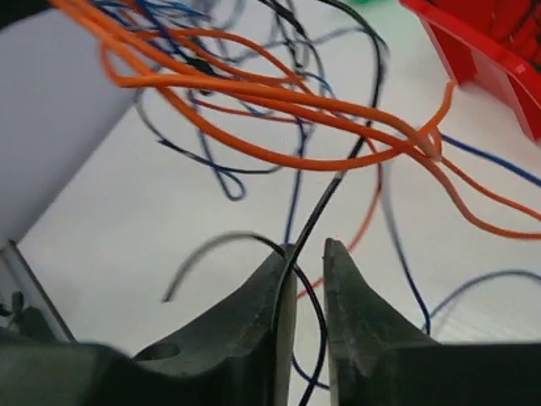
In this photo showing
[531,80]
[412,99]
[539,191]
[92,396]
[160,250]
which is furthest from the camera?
[160,250]

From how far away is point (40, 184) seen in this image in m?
0.77

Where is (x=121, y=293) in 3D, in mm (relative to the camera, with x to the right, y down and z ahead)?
(-144, 88, 529)

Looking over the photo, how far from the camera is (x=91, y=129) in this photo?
0.79 metres

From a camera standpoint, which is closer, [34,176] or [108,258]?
[108,258]

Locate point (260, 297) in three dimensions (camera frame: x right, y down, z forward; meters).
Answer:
(-0.002, 0.018, 0.102)

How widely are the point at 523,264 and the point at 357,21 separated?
33.4 cm

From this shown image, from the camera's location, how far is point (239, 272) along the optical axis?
0.44 metres

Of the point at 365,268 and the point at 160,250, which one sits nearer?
the point at 365,268

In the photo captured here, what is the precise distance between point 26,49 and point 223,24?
0.26 meters

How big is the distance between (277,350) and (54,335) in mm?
514

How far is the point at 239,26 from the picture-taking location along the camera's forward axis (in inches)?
27.75

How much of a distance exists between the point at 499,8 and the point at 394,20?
13.5cm

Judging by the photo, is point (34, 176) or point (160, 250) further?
point (34, 176)

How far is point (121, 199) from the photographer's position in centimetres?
63.4

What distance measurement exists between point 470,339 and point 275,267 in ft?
0.69

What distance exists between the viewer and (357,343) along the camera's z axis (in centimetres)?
7.6

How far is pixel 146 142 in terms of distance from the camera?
679 millimetres

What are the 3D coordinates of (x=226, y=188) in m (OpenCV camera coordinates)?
(-0.042, -0.014, 0.515)

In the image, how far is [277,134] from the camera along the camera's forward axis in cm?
51.1

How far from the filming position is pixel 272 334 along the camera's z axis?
96 mm

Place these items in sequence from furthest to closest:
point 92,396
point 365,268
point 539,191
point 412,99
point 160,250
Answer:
point 160,250, point 412,99, point 365,268, point 539,191, point 92,396

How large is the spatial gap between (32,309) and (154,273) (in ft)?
0.61
